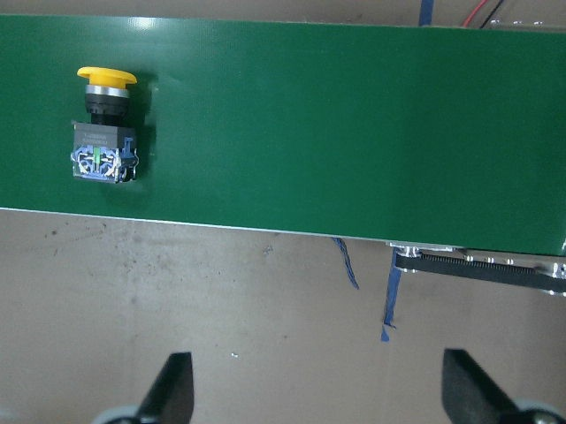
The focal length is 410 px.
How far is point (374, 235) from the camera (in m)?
0.30
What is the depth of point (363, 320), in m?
0.38
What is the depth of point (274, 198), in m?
0.30
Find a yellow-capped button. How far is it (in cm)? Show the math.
Pixel: (107, 77)
Endpoints: (77, 72), (136, 81)
Apparent span = sqrt((136 - 77)**2 + (81 - 72)**2) = 60 px
Physical span ~ 4.0 cm
Depth = focal length * physical span / apparent span = 410 * 4.0 / 60 = 27.3 cm
